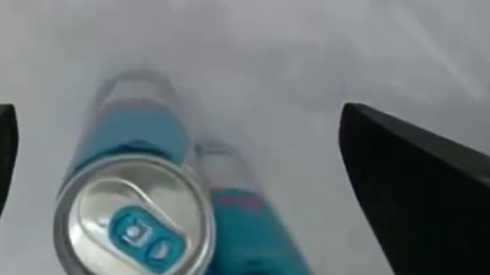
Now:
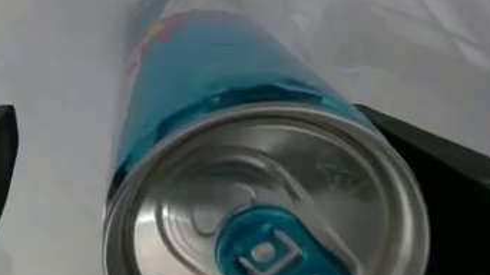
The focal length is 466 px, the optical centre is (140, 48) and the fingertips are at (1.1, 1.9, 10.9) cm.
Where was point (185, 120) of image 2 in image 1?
[88, 164]
